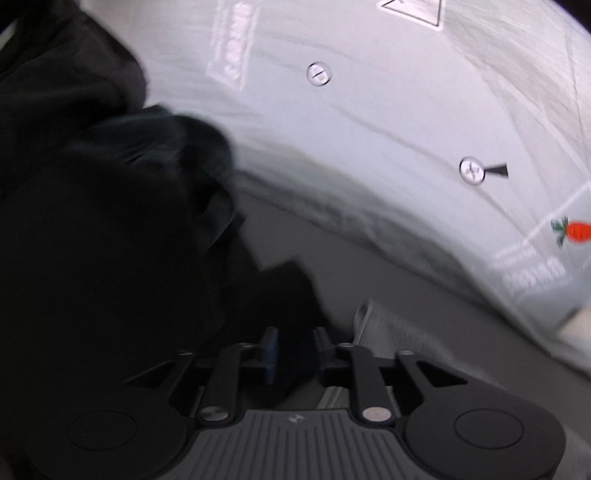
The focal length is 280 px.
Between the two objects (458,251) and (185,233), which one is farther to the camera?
(458,251)

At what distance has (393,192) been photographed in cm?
27.1

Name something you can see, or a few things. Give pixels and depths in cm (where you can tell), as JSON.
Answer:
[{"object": "grey table", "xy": [314, 259], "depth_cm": 30.3}, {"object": "black garment", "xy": [111, 207], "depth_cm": 13.8}, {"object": "carrot sticker", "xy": [576, 231]}]

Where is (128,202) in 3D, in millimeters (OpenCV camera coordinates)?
(-104, -40, 144)

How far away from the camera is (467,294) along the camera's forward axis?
280 mm

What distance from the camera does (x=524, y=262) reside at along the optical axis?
215mm

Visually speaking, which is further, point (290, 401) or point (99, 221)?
point (290, 401)

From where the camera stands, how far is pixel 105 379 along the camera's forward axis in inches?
5.12

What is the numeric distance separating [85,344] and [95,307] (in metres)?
0.02

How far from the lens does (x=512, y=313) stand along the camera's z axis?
0.823 ft

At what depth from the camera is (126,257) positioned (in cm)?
14.7

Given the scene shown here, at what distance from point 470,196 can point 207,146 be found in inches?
9.20

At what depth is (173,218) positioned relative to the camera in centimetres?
15.8

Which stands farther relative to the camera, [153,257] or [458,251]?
[458,251]

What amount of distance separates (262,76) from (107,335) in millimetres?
305

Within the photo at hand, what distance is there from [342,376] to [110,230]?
0.496 feet

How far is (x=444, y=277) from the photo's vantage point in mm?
287

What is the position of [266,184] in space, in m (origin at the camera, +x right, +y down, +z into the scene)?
(-0.044, -0.118, 0.377)
